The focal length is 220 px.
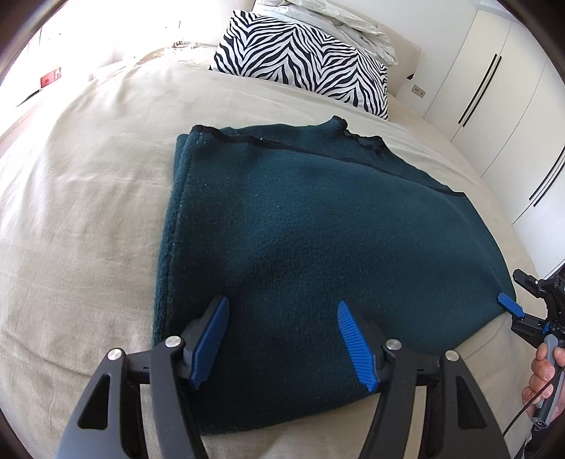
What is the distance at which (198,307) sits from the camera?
102 mm

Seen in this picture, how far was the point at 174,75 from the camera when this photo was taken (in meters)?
0.359

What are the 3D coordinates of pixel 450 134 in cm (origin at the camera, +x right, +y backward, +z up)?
(166.0, -145.4, 107.8)

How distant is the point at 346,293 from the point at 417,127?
96.8 cm

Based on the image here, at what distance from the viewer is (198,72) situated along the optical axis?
15.74 inches

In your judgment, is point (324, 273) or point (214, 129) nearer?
point (324, 273)

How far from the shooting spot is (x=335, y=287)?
13.3cm

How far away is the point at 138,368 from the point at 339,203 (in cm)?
17.6

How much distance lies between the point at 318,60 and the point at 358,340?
2.380ft

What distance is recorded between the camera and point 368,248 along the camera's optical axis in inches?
6.18

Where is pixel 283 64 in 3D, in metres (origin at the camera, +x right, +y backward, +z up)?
(0.001, -0.474, 0.524)

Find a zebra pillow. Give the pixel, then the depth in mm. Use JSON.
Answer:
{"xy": [299, 59], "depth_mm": 471}

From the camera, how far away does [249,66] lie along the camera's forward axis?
471 millimetres

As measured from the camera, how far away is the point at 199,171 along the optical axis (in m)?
0.158

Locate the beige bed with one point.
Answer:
[88, 211]

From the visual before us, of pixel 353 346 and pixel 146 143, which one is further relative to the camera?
pixel 146 143

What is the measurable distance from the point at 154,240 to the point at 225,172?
8.2cm

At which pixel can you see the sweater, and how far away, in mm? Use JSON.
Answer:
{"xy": [299, 230], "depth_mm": 148}

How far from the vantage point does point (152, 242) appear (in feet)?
0.410

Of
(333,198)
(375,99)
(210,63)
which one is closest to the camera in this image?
(333,198)
